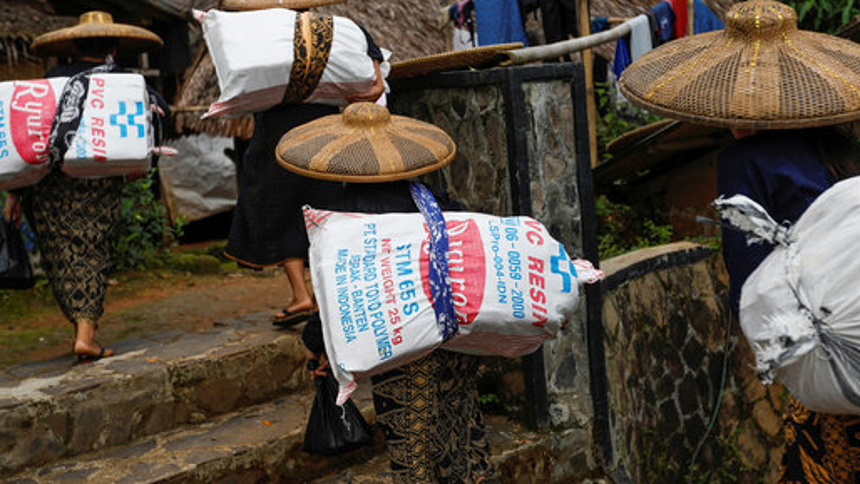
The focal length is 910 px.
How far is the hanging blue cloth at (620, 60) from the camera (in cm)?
816.4
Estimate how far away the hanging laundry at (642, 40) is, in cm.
769.1
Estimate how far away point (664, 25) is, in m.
7.918
